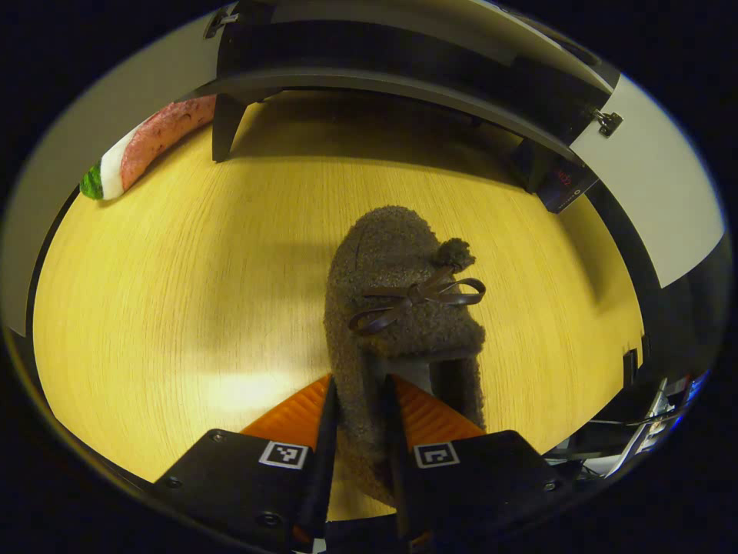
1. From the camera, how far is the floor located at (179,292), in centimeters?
The depth is 15.1 centimeters.
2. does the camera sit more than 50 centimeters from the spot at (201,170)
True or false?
false
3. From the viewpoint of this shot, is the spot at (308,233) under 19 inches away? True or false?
true
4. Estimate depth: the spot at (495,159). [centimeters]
Roughly 34.6 centimeters.
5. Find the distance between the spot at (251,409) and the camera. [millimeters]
I'd say 127 millimeters.
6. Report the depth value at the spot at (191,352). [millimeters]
Approximately 134 millimeters.
